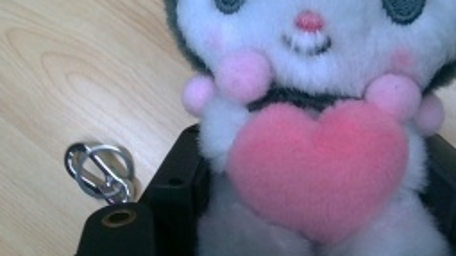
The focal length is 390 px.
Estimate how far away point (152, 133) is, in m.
0.223
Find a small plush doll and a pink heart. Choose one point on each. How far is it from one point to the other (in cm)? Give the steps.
Small plush doll: at (335, 17), depth ≈ 5.9 cm
Pink heart: at (315, 169), depth ≈ 5.6 cm
Offset across the image ≈ 2.3 cm
Depth offset = 5.9 − 5.6 = 0.3 cm
Total distance = √(offset across the image² + depth offset²) = √(2.3² + 0.3²) = 2.3 cm
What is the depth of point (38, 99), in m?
0.236
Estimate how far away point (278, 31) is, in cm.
6.0
